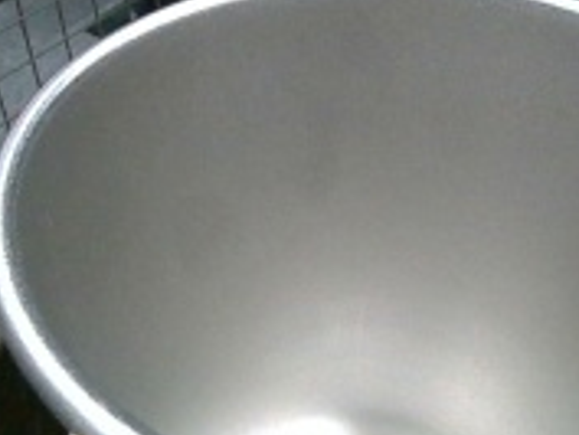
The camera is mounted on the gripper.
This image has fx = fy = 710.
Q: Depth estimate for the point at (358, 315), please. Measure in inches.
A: The camera is 4.5 in from the point at (358, 315).
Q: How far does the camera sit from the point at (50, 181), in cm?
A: It's about 6.9 cm away.
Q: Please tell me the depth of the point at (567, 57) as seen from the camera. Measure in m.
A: Somewhere near 0.083 m.
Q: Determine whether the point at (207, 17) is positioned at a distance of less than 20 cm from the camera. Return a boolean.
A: True
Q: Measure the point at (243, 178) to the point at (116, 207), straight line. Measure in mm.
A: About 20 mm apart.
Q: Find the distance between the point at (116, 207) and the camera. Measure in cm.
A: Approximately 8.0 cm.
